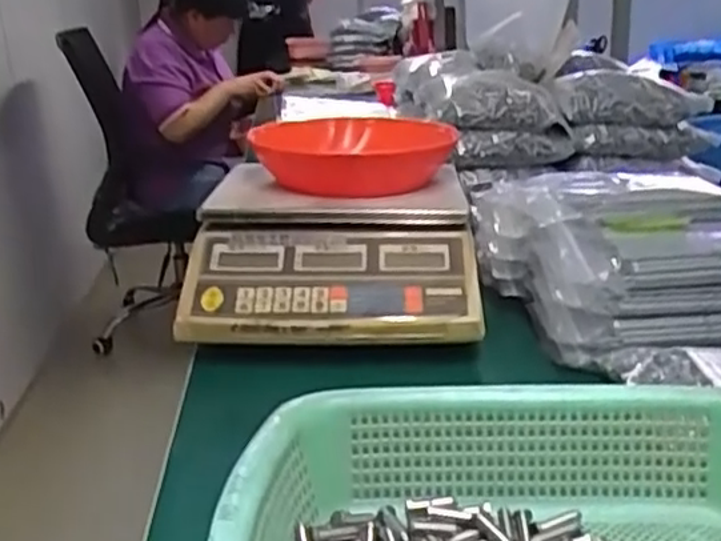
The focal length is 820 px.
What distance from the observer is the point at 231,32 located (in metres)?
1.92

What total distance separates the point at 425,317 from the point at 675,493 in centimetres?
26.0

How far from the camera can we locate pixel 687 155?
105.3 cm

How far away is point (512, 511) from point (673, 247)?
292 mm

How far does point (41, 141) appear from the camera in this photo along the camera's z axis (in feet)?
6.86

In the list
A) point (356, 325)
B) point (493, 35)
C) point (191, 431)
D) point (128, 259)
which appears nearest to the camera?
point (191, 431)

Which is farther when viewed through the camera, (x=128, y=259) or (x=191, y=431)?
(x=128, y=259)

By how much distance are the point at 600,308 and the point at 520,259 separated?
0.419 feet

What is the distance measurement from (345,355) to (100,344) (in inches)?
72.27

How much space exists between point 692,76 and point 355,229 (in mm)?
1263

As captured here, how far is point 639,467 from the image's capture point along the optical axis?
47.3 cm

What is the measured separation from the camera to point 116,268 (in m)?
2.23

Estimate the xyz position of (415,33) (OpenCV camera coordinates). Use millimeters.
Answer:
(120, -519, 1800)

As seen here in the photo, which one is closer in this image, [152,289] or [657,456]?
[657,456]

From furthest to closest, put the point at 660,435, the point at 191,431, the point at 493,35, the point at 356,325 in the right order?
the point at 493,35, the point at 356,325, the point at 191,431, the point at 660,435

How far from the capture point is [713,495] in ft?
1.52

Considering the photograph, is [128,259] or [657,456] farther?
[128,259]

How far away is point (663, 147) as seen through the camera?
101.5 centimetres

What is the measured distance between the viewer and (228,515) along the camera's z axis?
36.8 cm

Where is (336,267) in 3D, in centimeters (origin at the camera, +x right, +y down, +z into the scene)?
(-2.1, -0.3, 71.9)

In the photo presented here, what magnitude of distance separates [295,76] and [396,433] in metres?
1.86

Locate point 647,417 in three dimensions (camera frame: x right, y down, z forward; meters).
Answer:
(0.164, 0.085, 0.466)

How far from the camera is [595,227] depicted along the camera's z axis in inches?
27.69
